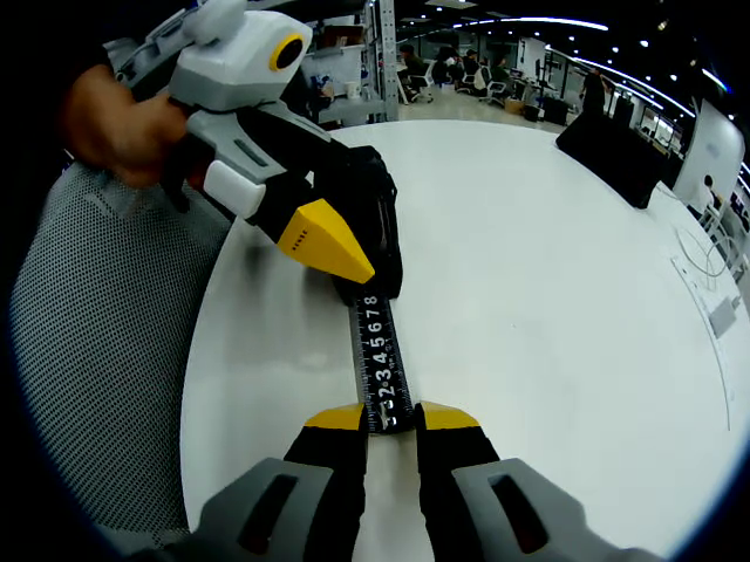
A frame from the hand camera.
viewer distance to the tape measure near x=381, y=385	11.9 cm
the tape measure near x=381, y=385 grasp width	2.4 cm
